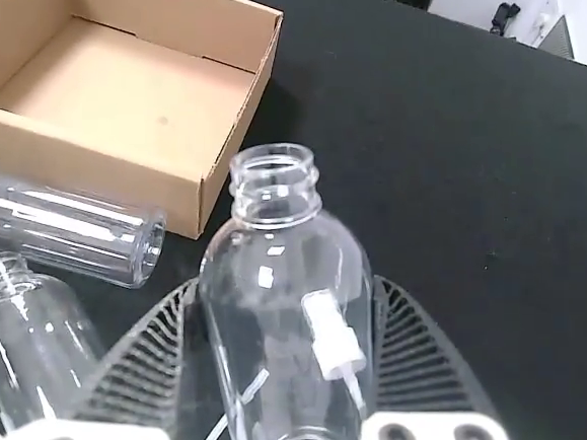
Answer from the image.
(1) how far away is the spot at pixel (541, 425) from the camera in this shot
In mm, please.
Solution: 222 millimeters
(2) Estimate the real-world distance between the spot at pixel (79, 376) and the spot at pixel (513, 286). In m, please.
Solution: 0.223 meters
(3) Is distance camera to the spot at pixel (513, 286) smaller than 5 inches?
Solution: no
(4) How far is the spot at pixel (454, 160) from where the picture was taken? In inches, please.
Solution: 12.1 inches
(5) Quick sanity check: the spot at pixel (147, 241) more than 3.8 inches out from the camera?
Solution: yes
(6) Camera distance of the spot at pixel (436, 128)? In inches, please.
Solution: 12.6 inches
